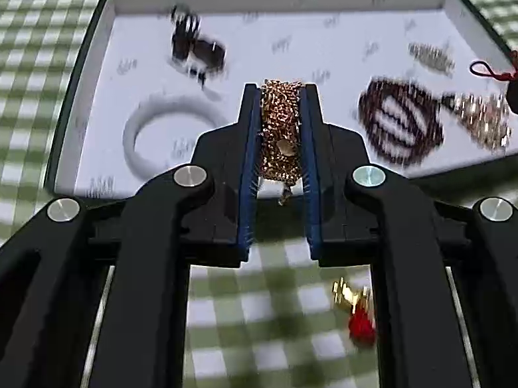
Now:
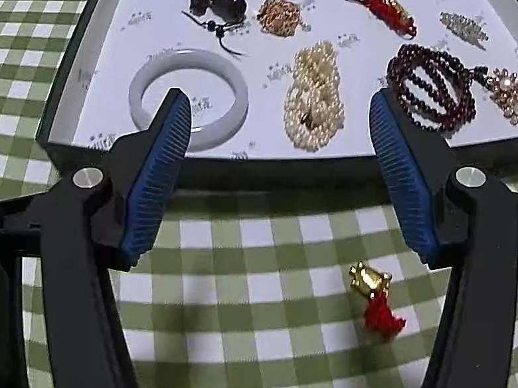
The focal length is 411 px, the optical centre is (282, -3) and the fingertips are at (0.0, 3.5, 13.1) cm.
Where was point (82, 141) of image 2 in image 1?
[84, 184]
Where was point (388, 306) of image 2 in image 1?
[368, 317]
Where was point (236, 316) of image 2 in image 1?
[234, 332]
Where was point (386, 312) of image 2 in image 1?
[367, 322]
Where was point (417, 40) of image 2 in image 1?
[386, 73]
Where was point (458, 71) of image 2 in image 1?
[426, 100]
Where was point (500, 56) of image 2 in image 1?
[467, 81]
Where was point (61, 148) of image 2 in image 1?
[65, 192]
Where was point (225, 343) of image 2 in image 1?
[226, 356]
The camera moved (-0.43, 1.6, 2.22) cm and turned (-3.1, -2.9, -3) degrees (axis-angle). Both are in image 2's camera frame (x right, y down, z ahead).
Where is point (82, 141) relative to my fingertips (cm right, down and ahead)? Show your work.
In image 1: (84, 184)
Lens distortion: too large to triangulate
Depth ≈ 19.7 cm
Right of the camera ≈ -11.0 cm
Down from the camera ≈ 8.0 cm
Offset = (right, down, depth) − fingertips = (-11.0, 8.0, 19.7) − (0.0, 3.5, 13.1) = (-11.0, 4.5, 6.6) cm
Would closing now pinch that exact spot? no
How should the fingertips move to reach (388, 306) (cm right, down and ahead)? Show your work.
In image 1: (368, 317)
Lens distortion: too large to triangulate
Depth ≈ 13.6 cm
Right of the camera ≈ 4.6 cm
Down from the camera ≈ 13.5 cm
Offset = (right, down, depth) − fingertips = (4.6, 13.5, 13.6) − (0.0, 3.5, 13.1) = (4.6, 10.0, 0.5) cm
Would closing now pinch that exact spot? no
